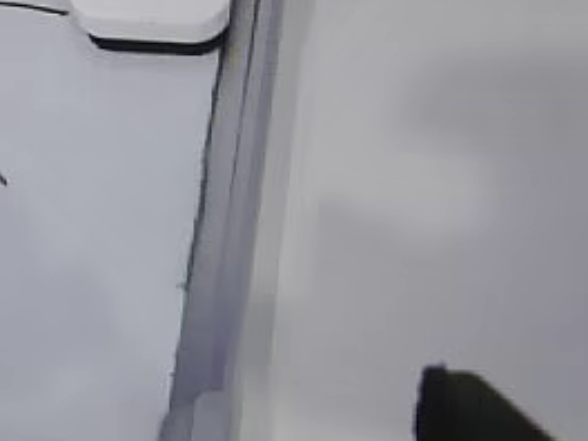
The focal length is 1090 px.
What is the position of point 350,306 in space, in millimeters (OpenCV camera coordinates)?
(19, 29, 376)

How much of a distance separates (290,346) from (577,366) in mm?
92

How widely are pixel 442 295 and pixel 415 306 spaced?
0.01 meters

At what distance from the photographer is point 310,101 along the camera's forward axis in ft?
1.37

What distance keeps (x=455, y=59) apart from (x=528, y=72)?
0.091ft

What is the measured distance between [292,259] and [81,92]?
103 millimetres

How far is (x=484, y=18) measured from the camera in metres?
0.44

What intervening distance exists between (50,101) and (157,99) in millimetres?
40

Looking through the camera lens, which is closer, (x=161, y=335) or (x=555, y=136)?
(x=161, y=335)

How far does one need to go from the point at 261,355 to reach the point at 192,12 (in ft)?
0.41

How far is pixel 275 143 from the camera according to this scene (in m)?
0.41

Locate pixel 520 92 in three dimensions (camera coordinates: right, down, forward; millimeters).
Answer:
(84, -48, 423)

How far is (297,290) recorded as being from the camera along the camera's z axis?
1.241 feet

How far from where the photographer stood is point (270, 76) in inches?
16.54

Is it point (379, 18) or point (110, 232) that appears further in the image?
point (379, 18)

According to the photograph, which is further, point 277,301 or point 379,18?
point 379,18

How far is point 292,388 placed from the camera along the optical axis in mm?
360

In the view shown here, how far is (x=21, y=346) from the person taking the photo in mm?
350

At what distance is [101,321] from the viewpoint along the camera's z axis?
1.164ft

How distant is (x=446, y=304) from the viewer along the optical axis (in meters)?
0.38

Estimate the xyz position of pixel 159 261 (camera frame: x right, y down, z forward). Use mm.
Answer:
(-46, 14, 367)
